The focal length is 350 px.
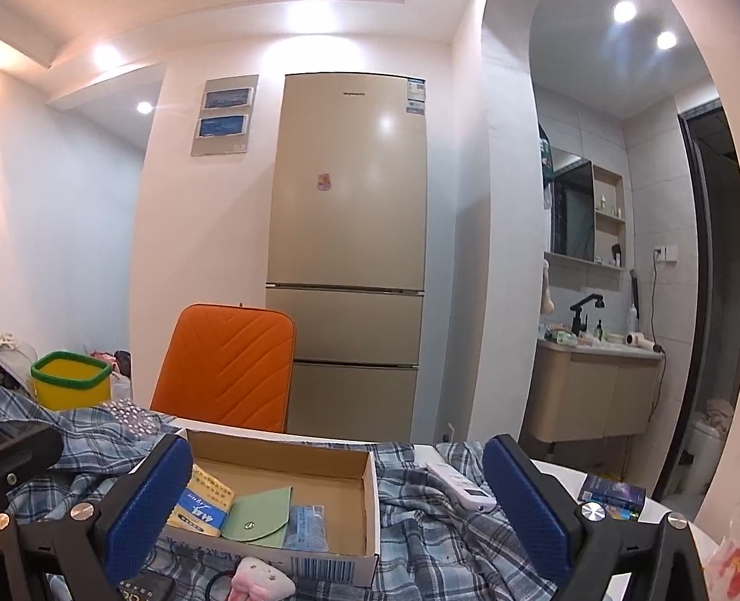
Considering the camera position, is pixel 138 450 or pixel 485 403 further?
pixel 485 403

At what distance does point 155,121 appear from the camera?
1540 millimetres

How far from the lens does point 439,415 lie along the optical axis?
1.63 metres

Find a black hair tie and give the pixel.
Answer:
(214, 600)

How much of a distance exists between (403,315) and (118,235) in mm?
3118

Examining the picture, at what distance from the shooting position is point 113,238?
2.68 metres

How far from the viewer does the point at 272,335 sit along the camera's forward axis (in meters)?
0.68

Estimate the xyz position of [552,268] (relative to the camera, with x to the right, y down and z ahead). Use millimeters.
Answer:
(964, -185, 1659)

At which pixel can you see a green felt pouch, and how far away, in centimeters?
(263,517), 25.3 centimeters

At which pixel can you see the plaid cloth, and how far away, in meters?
(441, 594), 0.199 meters

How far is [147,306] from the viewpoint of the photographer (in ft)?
5.17

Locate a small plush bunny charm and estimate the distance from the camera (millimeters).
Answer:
(263,583), 170 millimeters

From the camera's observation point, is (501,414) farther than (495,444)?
Yes

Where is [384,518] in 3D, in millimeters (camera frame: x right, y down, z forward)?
(19, 219, 303)

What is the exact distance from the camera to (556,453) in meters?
1.64

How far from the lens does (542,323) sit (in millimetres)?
1553

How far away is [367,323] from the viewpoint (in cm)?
112.5

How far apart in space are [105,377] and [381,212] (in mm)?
924

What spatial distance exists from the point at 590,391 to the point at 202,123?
7.493 feet

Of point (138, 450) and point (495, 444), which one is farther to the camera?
point (138, 450)

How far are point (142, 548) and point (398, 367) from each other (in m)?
1.10

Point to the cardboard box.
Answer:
[370,497]
